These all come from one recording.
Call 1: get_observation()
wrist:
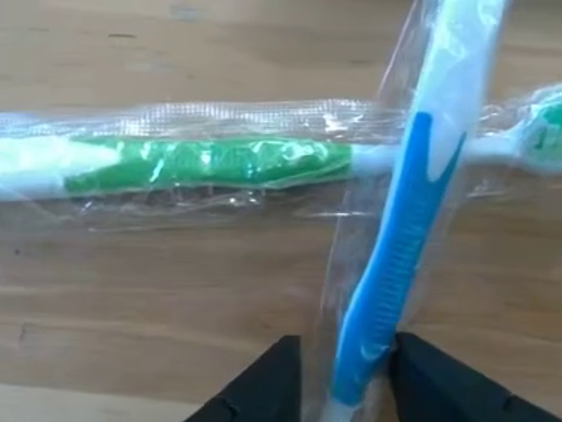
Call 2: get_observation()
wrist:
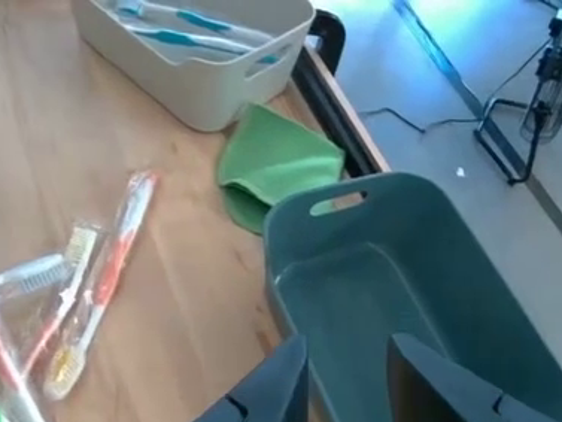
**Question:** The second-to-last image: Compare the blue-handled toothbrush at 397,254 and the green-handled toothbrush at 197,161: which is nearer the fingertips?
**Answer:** Pretty sure it's the blue-handled toothbrush.

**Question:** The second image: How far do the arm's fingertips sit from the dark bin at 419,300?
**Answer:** Close to 28.8 cm.

